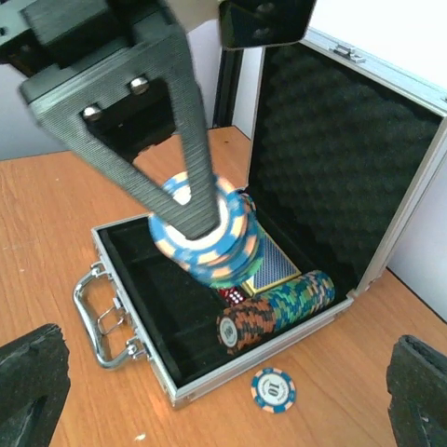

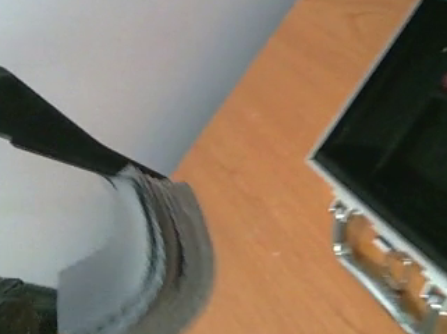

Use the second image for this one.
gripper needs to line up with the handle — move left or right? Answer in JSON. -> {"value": "right"}
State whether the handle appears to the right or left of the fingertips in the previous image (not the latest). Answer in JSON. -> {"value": "left"}
